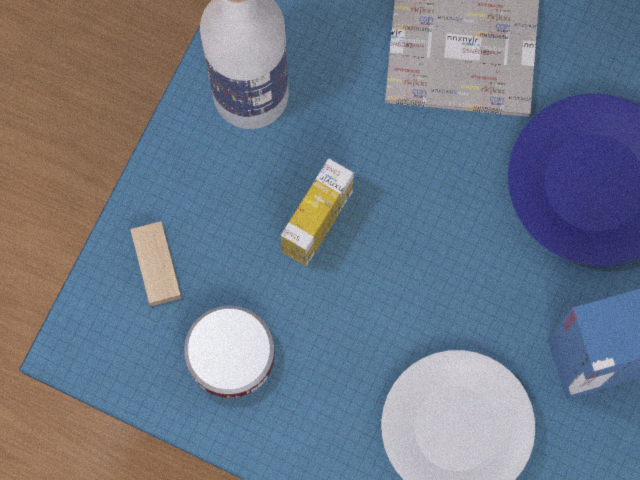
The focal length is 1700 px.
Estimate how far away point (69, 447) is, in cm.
231.0
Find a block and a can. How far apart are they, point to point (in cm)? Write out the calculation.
Block: at (155, 263), depth ≈ 164.6 cm
Can: at (229, 351), depth ≈ 160.7 cm
Difference across the image ≈ 11.1 cm
Depth difference = 164.6 - 160.7 = 3.9 cm
Total distance = √(difference across the image² + depth difference²) = √(11.1² + 3.9²) = 11.8 cm
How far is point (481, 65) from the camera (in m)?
1.698
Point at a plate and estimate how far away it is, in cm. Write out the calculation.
Pixel: (458, 420)
Edge pixels: (382, 415), (533, 415)
Apparent size = 533 - 382 = 151 px
Real size ≈ 14.3 cm
Distance = focal length × real size / apparent size = 1700 × 14.3 / 151 = 161.0 cm
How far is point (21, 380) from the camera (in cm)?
233.2
